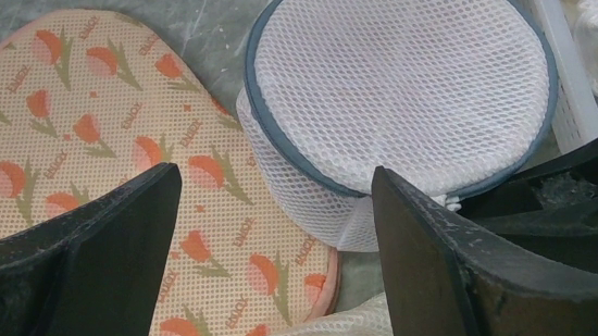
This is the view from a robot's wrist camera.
| remaining stroke from the jaw tips to the bag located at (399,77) (cm) | 9 |
| the bag lateral offset from the gripper axis (cm) | right by 6 |
